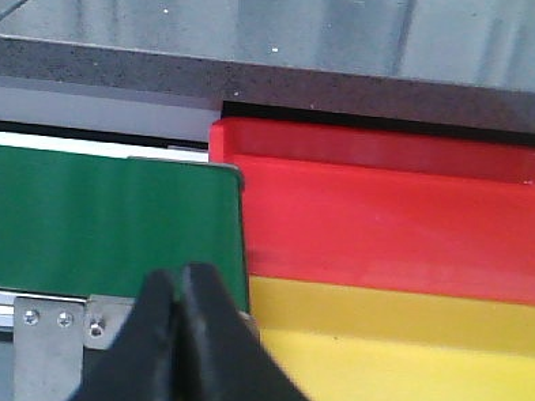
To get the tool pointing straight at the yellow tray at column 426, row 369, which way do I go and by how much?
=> 5.4 in to the right / 7.4 in down
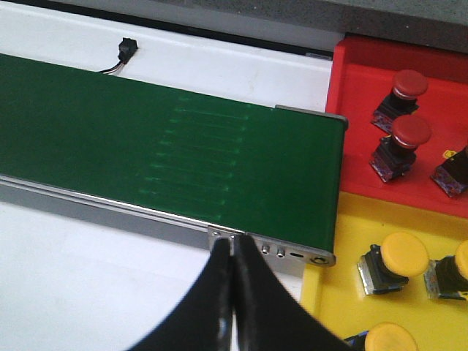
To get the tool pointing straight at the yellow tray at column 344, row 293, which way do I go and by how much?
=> 4.1 in to the right / 6.6 in down
